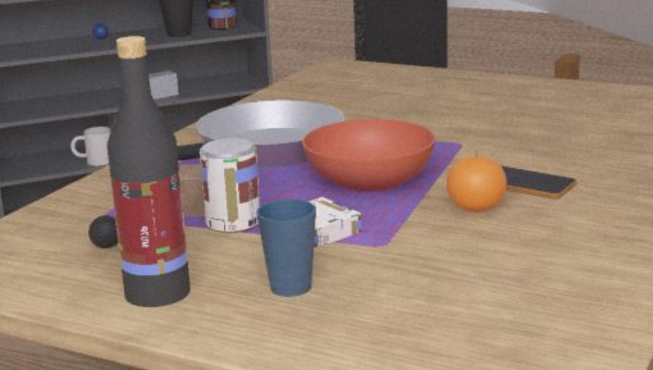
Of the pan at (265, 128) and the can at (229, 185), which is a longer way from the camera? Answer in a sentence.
Between the pan at (265, 128) and the can at (229, 185), the object deeper in the scene is the pan.
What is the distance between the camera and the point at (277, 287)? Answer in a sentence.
The distance from the camera to the point at (277, 287) is 4.0 feet.
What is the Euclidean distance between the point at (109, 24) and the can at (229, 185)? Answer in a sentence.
Between the point at (109, 24) and the can at (229, 185), the distance is 5.3 feet.
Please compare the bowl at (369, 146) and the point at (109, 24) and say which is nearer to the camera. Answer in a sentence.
For the bowl at (369, 146) versus the point at (109, 24), closer to the camera is the bowl at (369, 146).
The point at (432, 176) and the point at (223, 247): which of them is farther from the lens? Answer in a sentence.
Of the point at (432, 176) and the point at (223, 247), the more distant from the viewpoint is the point at (432, 176).
